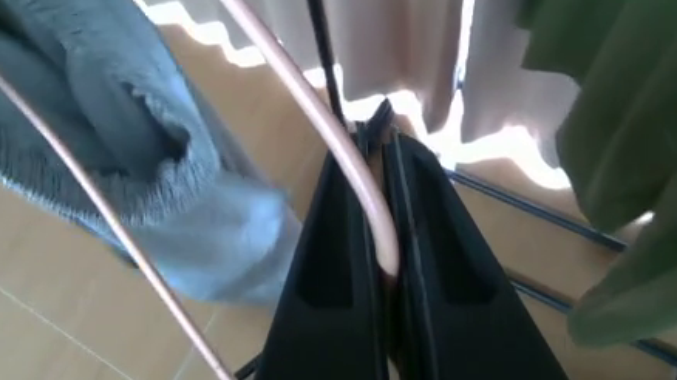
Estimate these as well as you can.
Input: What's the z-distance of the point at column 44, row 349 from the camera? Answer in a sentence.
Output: In this image, the depth of the point at column 44, row 349 is roughly 112.6 cm.
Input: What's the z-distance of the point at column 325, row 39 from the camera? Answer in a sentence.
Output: In this image, the depth of the point at column 325, row 39 is roughly 103.0 cm.
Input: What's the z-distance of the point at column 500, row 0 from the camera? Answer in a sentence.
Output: In this image, the depth of the point at column 500, row 0 is roughly 70.8 cm.
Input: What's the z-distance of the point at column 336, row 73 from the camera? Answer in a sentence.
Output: In this image, the depth of the point at column 336, row 73 is roughly 112.6 cm.
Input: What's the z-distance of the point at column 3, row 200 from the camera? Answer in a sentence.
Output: In this image, the depth of the point at column 3, row 200 is roughly 132.6 cm.
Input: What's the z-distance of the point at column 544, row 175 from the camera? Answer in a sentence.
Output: In this image, the depth of the point at column 544, row 175 is roughly 104.1 cm.
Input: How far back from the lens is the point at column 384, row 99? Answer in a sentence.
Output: The camera's distance to the point at column 384, row 99 comes out to 113.4 cm.
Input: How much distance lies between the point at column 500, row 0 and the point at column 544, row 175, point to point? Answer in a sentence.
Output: The vector from the point at column 500, row 0 to the point at column 544, row 175 has a length of 45.6 cm.
